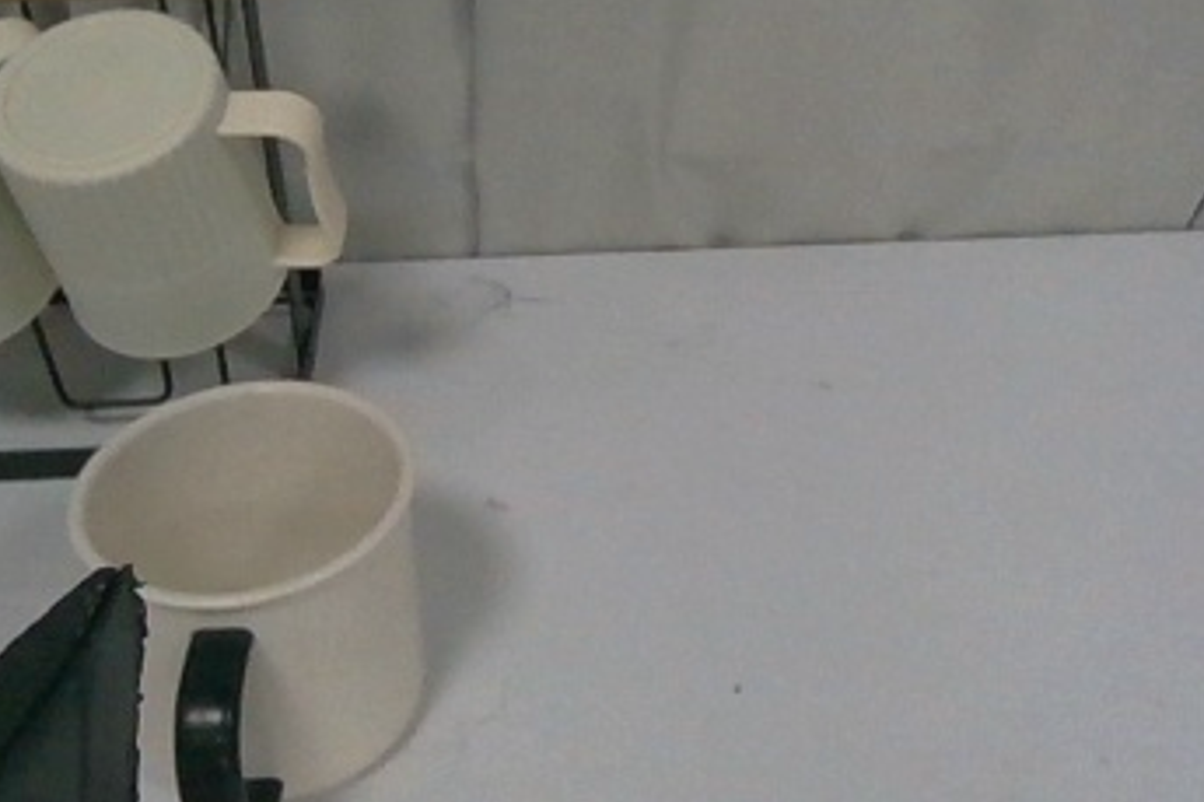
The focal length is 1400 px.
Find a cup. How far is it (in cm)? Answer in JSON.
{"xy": [246, 499], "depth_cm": 44.0}
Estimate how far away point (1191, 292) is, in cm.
61.4
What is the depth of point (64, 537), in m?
0.50
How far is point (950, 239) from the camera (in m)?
0.66
